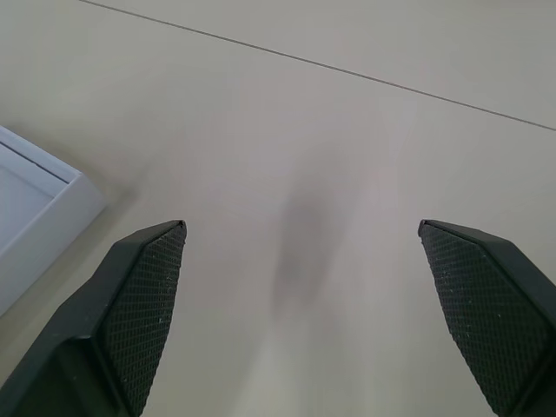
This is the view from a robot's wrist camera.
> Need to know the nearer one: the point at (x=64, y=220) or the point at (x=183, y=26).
the point at (x=64, y=220)
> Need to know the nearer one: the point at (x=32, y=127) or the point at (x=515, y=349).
the point at (x=515, y=349)
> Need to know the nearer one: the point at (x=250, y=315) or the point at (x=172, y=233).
the point at (x=172, y=233)
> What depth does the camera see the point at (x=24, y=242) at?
5.4 in
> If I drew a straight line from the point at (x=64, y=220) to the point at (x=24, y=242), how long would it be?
0.7 in
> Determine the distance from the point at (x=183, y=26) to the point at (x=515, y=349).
10.5 in
